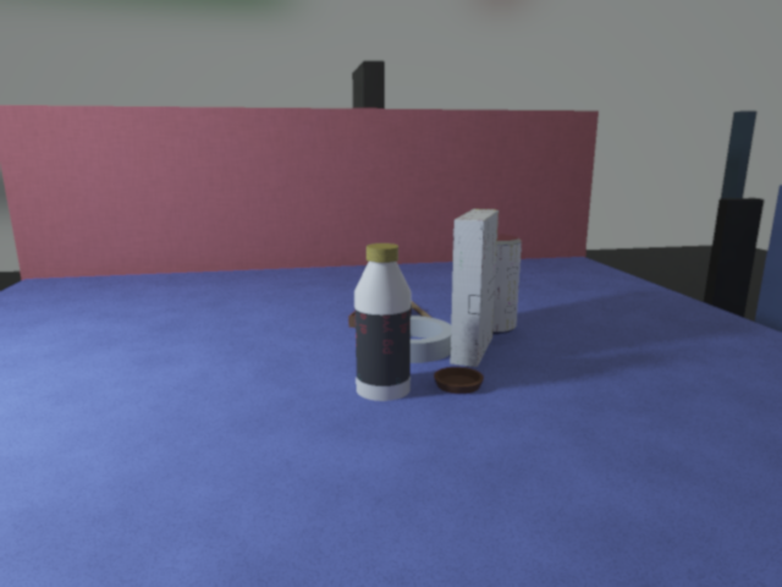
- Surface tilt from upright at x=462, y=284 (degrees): 0
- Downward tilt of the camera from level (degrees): 15
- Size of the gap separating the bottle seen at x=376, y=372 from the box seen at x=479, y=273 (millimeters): 71
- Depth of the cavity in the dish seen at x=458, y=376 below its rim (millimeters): 8
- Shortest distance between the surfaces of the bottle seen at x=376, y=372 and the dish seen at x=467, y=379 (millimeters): 25
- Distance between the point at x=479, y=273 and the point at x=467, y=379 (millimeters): 112
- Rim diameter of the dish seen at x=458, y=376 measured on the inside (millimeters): 44
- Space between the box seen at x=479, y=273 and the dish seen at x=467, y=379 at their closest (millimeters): 26
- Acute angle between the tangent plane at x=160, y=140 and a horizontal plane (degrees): 90
